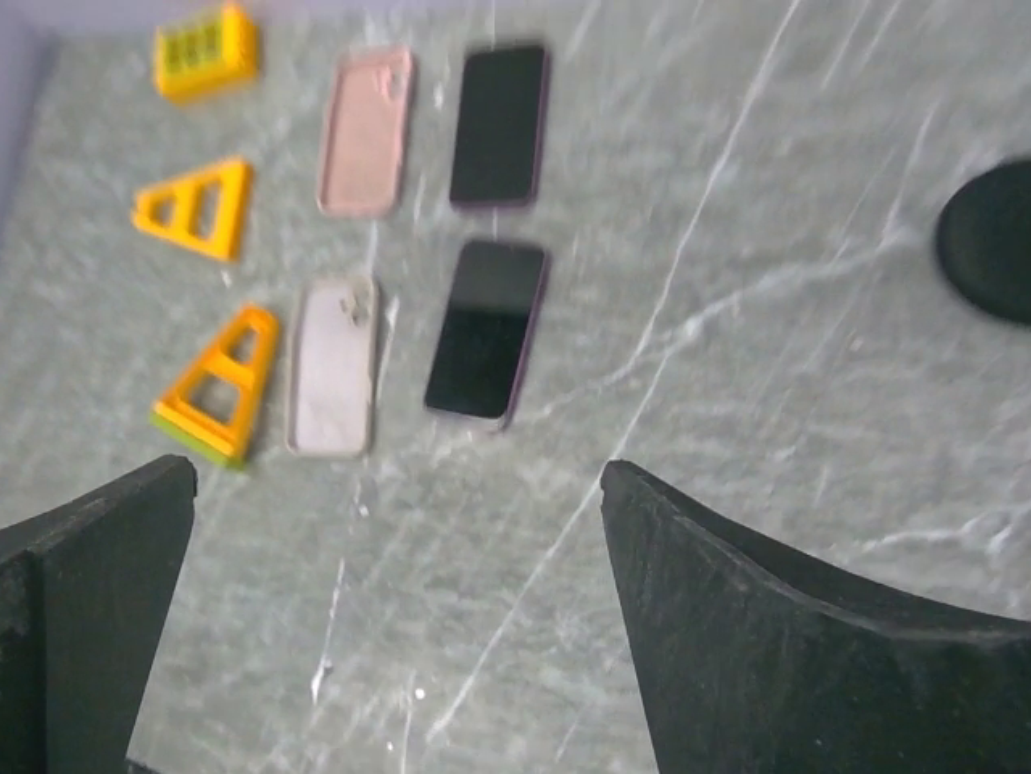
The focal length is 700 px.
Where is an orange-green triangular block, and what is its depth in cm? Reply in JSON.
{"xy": [168, 208], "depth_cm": 69.2}
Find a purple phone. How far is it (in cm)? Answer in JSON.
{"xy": [500, 270], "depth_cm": 55.0}
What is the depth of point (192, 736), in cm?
58.2
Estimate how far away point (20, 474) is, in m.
0.708
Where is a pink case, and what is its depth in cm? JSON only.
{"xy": [371, 89], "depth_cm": 63.1}
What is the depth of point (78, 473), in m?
0.680
